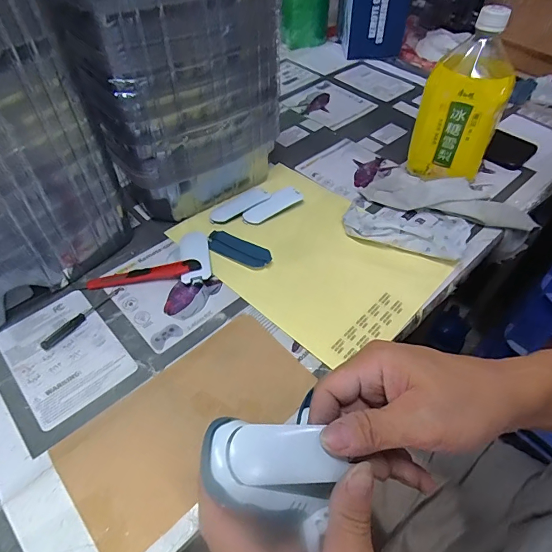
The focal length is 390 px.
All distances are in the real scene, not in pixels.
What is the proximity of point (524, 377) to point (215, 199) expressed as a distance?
1.307 ft

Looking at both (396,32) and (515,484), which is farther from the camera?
(396,32)

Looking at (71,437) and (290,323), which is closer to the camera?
(71,437)

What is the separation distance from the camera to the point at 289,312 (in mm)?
410

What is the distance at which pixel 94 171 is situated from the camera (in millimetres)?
387

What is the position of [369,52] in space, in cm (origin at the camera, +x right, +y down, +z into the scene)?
(19.2, -45.7, 80.3)

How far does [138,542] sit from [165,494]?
3.4cm

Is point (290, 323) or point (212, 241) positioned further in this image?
point (212, 241)

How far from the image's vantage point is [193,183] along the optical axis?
476 mm

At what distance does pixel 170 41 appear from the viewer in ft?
1.14

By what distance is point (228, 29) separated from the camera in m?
0.37

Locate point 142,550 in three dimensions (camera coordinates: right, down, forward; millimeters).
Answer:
(-96, 196, 280)

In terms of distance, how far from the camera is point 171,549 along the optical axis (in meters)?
0.28

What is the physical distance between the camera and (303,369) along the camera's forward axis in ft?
1.21

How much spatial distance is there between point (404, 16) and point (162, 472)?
98.0 cm

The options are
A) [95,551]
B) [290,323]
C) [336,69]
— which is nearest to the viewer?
[95,551]

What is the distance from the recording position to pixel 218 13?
358mm

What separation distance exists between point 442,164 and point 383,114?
0.688ft

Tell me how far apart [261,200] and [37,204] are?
0.827ft

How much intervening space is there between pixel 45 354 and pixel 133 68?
0.28 m

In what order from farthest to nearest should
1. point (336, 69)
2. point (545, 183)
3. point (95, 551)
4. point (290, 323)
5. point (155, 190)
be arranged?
1. point (336, 69)
2. point (545, 183)
3. point (155, 190)
4. point (290, 323)
5. point (95, 551)

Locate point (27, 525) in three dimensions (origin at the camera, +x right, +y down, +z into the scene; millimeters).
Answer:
(-181, 181, 285)

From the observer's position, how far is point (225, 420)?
0.25m
